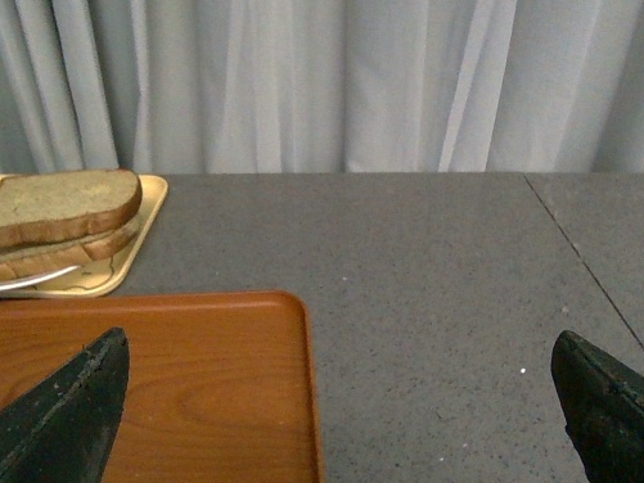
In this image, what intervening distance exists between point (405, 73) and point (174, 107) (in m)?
0.290

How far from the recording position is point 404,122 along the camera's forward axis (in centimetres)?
62.9

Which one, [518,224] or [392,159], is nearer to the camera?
[518,224]

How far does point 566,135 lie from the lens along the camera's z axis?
0.668 meters

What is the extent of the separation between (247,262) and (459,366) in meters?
0.229

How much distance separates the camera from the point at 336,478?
0.337 meters

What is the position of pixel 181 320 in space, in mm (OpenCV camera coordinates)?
(-124, 70, 449)

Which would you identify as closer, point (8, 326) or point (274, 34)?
point (8, 326)

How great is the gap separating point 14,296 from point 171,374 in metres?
0.195

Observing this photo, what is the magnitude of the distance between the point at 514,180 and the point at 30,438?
68.3 cm

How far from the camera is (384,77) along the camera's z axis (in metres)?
0.592

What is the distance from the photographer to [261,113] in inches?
24.78

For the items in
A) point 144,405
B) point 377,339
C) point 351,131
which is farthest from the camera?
point 351,131

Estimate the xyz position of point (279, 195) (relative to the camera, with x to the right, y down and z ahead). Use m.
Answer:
(-0.053, -0.057, 0.638)

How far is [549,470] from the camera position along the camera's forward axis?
0.346 m

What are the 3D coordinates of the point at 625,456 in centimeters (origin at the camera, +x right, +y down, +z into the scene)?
(4.7, 3.4, 8.2)

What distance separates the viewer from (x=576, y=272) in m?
0.520

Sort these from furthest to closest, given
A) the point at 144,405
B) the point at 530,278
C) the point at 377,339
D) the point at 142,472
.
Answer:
the point at 530,278, the point at 377,339, the point at 144,405, the point at 142,472

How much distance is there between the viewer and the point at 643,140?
2.195 feet

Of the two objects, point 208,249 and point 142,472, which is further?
point 208,249

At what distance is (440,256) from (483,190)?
162 millimetres

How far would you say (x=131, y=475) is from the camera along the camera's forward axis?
0.332 meters

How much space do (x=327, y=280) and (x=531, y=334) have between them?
18.7 centimetres
